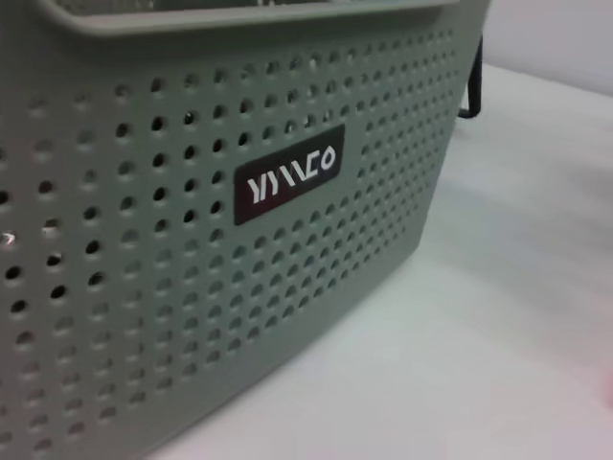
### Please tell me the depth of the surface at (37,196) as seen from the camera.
5.4 inches

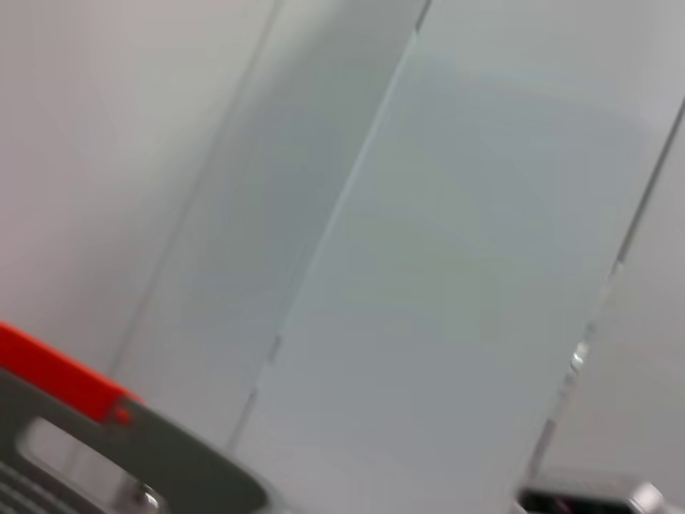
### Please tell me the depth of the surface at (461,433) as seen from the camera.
27.7 inches

